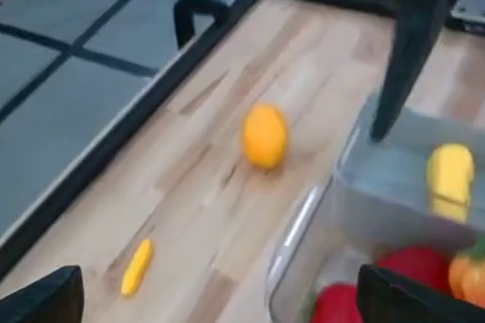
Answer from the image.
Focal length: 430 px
Q: If a scanner swept across the photo starting from its right edge, which would it reach first, the smooth orange oval fruit at 263,134 or the yellow elongated fruit at 132,275?
[A] the smooth orange oval fruit
[B] the yellow elongated fruit
A: A
Q: Which one, the yellow elongated fruit at 132,275 or the smooth orange oval fruit at 263,134, is not the leftmost of the two?
[A] the smooth orange oval fruit
[B] the yellow elongated fruit
A: A
